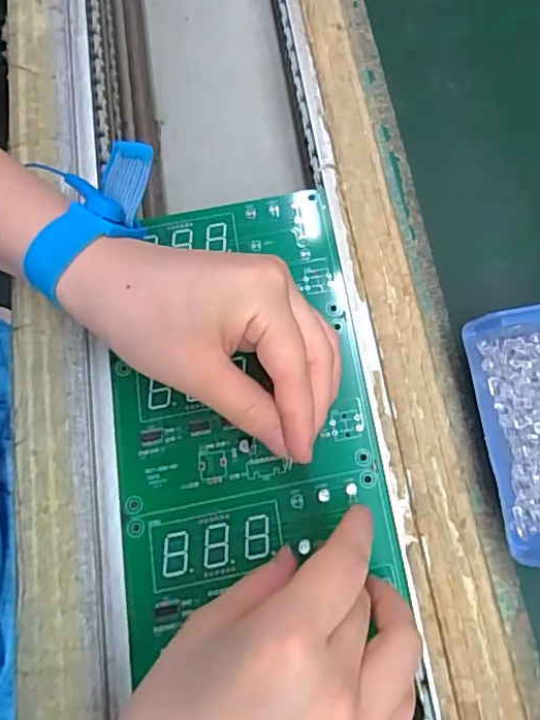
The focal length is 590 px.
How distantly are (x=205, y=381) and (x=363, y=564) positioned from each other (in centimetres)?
9.4

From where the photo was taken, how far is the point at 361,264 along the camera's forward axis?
30.7 centimetres

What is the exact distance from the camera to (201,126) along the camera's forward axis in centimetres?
46.4

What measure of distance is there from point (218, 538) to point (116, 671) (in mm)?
66

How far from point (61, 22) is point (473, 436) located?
346mm

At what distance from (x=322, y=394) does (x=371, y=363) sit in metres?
0.04

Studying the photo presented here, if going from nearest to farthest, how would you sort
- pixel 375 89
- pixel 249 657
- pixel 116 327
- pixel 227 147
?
pixel 249 657, pixel 116 327, pixel 375 89, pixel 227 147

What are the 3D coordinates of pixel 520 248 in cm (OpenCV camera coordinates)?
(14.1, -6.2, 31.3)

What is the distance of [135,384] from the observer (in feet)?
1.05

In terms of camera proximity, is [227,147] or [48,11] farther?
[227,147]

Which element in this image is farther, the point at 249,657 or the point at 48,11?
the point at 48,11

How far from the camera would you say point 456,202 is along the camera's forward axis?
0.32 meters

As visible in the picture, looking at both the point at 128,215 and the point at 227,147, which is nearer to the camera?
the point at 128,215

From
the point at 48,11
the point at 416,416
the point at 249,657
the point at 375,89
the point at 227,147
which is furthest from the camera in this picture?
the point at 227,147

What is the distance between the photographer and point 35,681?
0.952 feet

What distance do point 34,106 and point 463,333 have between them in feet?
0.91

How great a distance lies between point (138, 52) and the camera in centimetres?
45.4

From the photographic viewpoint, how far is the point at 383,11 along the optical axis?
0.33 m

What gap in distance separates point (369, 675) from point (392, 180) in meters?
0.23

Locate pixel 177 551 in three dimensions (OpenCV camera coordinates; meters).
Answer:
(-0.042, 0.087, 0.302)

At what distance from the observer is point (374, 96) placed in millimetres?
320

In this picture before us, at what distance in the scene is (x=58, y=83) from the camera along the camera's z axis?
13.58 inches

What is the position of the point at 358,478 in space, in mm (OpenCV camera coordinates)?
(44, 56, 298)
